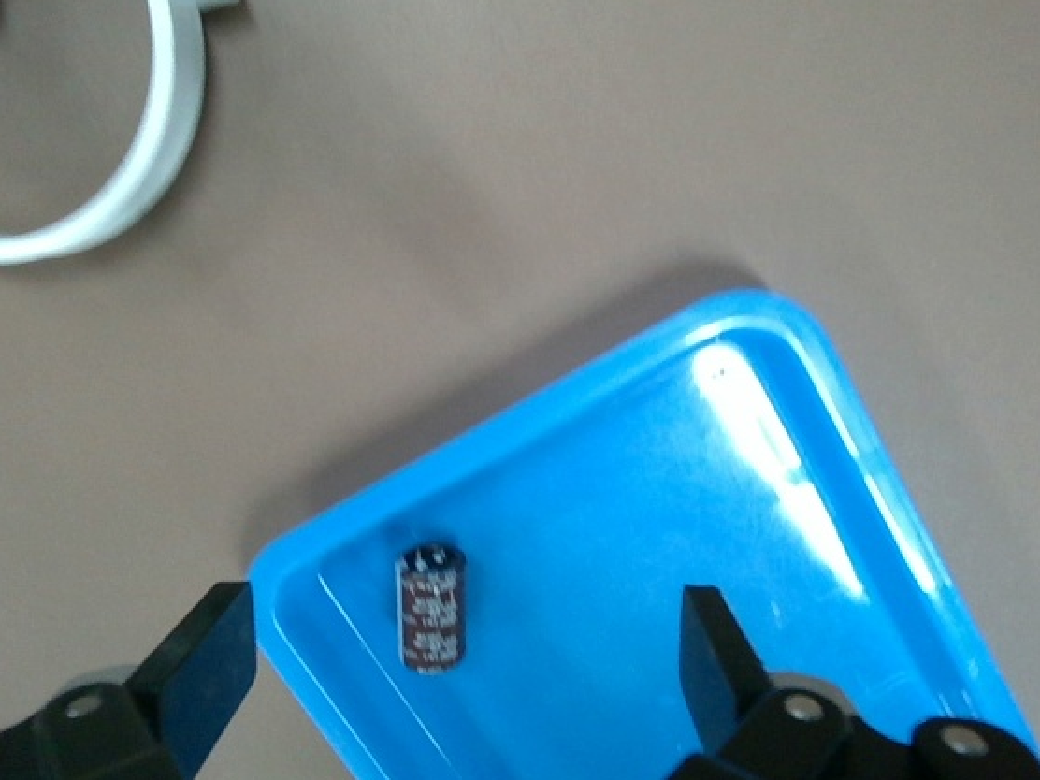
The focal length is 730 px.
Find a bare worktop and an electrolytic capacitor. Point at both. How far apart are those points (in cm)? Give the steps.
Bare worktop: pixel (659, 120), depth ≈ 28.7 cm
Electrolytic capacitor: pixel (438, 605), depth ≈ 29.8 cm
Gap in the image plane ≈ 21.5 cm
Depth gap = 29.8 − 28.7 = 1.1 cm
Distance = √(gap in the image plane² + depth gap²) = √(21.5² + 1.1²) = 21.5 cm
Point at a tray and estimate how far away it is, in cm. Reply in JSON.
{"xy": [808, 509], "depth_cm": 31.6}
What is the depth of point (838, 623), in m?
0.326
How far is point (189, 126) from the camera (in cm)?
28.2
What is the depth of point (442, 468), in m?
0.286
